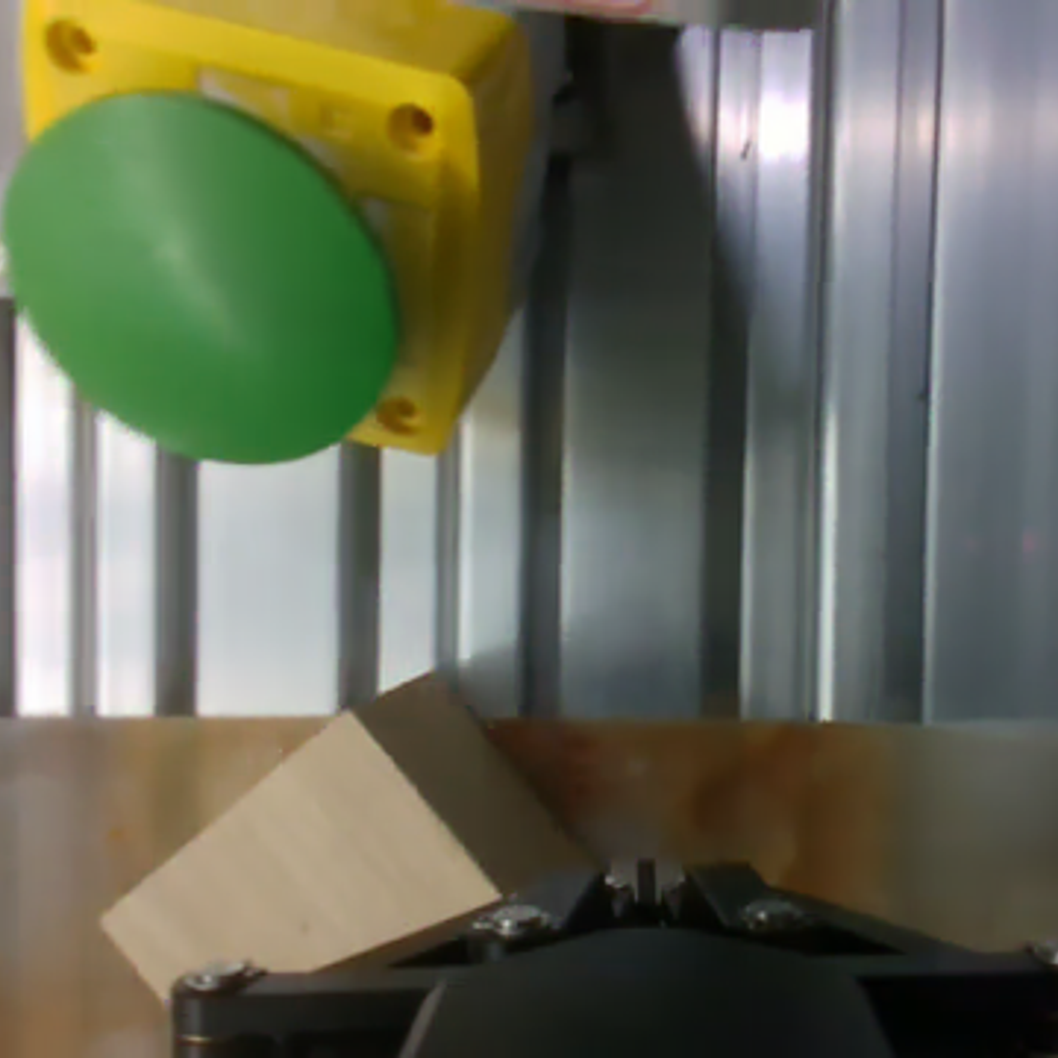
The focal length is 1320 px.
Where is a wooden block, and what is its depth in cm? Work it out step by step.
Location: (395, 827)
Endpoints: (119, 947), (509, 767)
Size in pixels = √((509 − 119)² + (947 − 767)²) = 430 px
Actual size ≈ 8.0 cm
Distance = focal length × actual size / size in pixels = 1320 × 8.0 / 430 = 24.6 cm
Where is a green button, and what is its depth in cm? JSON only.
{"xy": [198, 265], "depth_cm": 19.0}
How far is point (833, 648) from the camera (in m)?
0.290
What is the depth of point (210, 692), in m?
0.293
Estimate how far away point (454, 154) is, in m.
0.201
